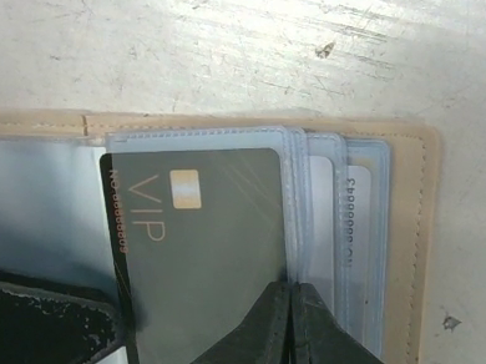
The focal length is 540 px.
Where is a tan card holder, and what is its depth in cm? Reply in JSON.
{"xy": [414, 141], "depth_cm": 14.8}
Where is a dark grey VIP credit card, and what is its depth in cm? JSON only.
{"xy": [195, 203], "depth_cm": 15.5}
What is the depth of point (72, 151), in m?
0.160
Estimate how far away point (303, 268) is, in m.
0.154
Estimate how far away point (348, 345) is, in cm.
9.5
